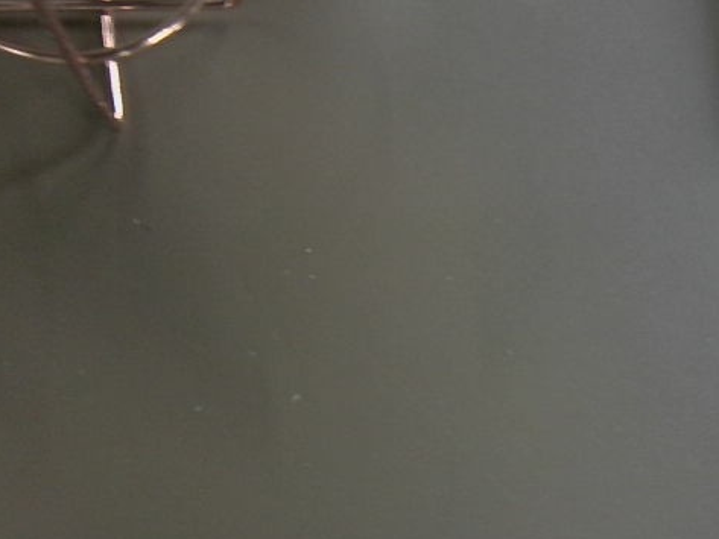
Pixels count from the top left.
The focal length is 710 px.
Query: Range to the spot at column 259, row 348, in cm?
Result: 25 centimeters
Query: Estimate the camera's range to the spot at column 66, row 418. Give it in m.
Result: 0.24 meters
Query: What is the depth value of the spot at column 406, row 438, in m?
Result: 0.26 meters
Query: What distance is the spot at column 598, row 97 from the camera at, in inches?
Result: 11 inches
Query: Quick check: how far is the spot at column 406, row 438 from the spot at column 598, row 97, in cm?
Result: 16 centimeters
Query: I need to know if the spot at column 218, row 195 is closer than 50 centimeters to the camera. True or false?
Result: true
